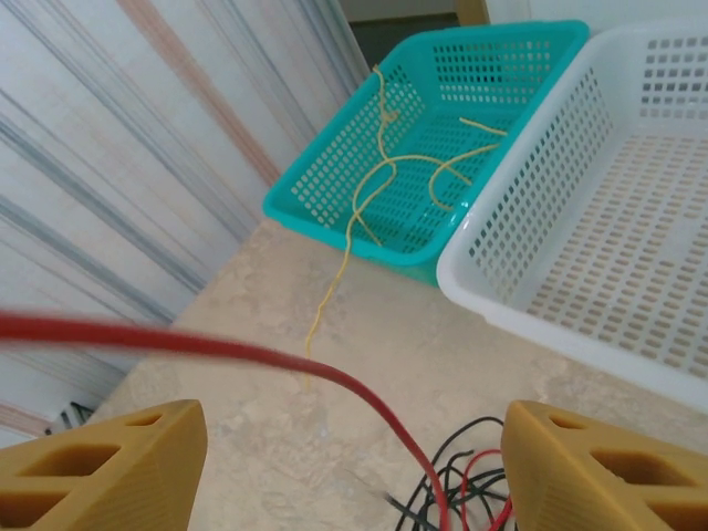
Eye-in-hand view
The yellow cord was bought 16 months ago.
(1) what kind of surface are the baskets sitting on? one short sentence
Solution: They're on a beige, mottled surface.
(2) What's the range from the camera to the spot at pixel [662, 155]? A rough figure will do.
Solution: Approximately 439 mm.
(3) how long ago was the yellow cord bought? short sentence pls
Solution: The yellow cord was bought 16 months ago.
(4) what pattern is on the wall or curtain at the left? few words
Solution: blue-grey and orange-brown stripes
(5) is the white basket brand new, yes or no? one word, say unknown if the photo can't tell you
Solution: Unknown
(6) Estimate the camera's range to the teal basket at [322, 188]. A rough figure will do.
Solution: Approximately 581 mm.
